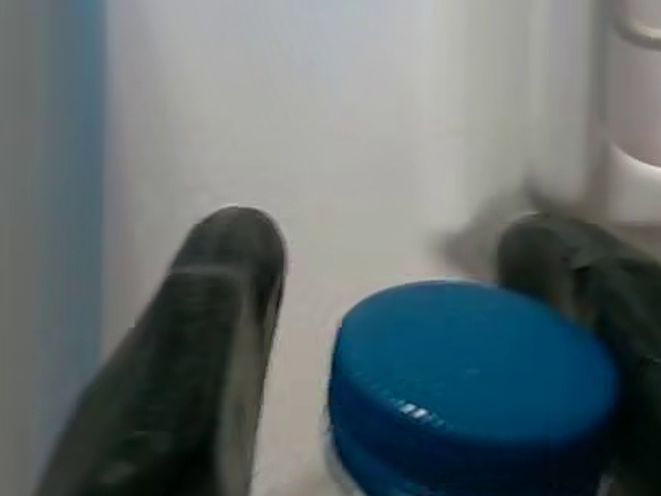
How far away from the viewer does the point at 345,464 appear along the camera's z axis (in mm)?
70

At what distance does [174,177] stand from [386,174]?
0.159ft

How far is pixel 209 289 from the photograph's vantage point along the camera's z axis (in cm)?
7.1

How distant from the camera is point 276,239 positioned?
0.302 feet

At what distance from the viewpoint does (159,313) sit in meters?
0.069

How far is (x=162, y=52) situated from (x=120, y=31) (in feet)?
0.038

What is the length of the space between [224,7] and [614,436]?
4.58 inches

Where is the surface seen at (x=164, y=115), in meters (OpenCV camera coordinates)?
(-0.038, -0.030, 0.148)

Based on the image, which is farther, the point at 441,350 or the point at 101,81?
the point at 101,81

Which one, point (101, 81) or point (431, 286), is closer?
point (431, 286)

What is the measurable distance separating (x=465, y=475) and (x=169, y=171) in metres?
0.106

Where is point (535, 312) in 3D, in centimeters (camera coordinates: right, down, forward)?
(2.4, 0.7, 7.8)

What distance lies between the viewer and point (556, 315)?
77 millimetres

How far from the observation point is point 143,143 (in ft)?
0.492

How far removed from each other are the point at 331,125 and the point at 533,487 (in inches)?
3.63

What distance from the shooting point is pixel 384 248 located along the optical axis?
139mm

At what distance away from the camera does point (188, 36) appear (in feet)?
0.475

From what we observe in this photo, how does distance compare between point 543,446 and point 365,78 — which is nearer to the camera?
point 543,446

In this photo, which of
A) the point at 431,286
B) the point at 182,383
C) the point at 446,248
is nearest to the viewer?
the point at 182,383

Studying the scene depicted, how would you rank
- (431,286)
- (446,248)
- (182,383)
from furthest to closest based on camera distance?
(446,248) > (431,286) > (182,383)

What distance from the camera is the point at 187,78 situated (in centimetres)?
14.6

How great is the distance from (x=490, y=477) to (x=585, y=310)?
0.024m

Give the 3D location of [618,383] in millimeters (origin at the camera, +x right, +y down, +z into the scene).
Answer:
(30, 14, 69)
